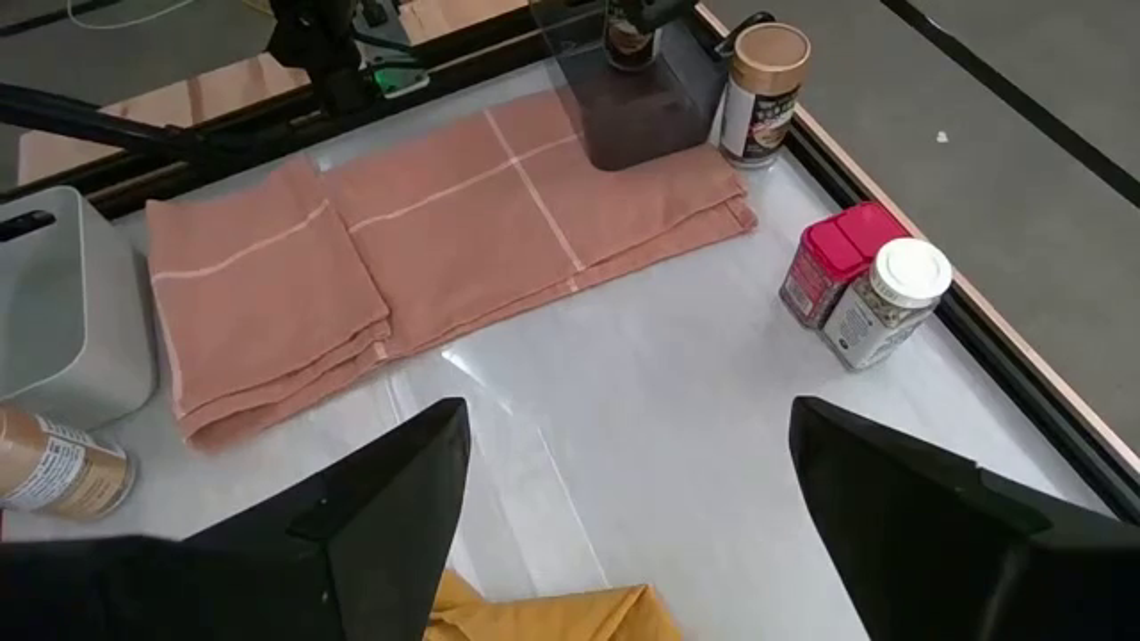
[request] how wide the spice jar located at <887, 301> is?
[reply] Around 5.0 centimetres
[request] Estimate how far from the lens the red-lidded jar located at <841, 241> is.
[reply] Around 40.1 centimetres
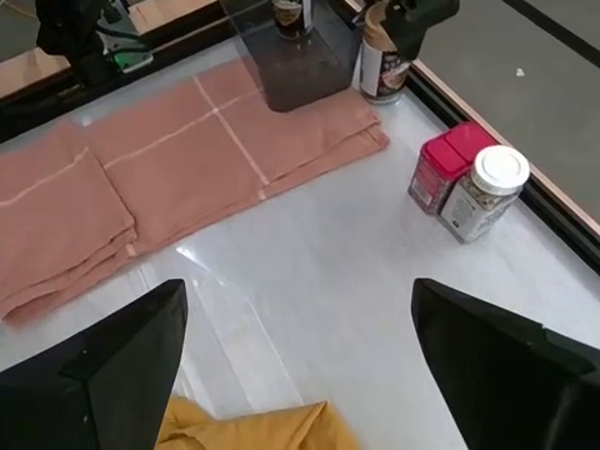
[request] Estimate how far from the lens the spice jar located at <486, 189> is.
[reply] Around 35.7 centimetres
